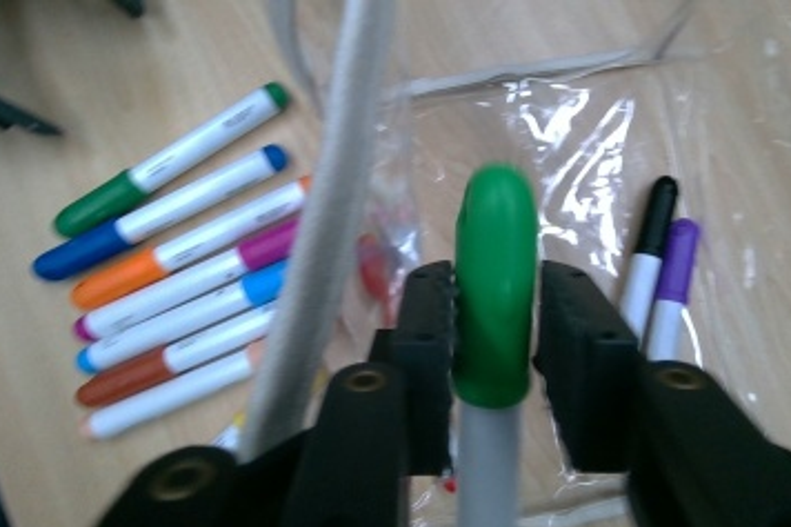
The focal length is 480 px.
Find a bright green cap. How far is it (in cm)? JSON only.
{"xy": [109, 201], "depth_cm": 24.2}
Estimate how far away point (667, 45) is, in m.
0.283
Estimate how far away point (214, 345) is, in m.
0.238
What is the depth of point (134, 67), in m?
0.266
